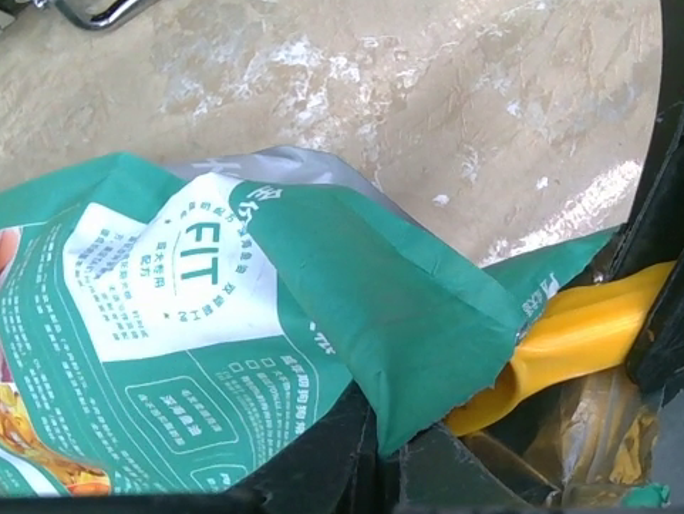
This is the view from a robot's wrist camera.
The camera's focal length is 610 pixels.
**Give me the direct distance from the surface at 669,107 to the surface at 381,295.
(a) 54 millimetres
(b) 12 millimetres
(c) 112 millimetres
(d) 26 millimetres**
(c) 112 millimetres

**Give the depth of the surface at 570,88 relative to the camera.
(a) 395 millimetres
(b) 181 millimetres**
(a) 395 millimetres

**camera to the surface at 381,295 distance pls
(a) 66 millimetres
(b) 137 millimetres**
(b) 137 millimetres

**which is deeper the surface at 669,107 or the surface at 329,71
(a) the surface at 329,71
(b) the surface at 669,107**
(a) the surface at 329,71

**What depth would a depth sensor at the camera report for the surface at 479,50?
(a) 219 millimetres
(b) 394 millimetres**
(b) 394 millimetres

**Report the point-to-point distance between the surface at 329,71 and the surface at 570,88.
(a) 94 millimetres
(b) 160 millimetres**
(b) 160 millimetres

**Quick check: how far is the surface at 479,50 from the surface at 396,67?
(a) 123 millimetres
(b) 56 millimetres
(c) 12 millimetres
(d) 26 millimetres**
(b) 56 millimetres

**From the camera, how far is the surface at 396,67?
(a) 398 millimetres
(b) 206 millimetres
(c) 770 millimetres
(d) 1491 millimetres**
(a) 398 millimetres

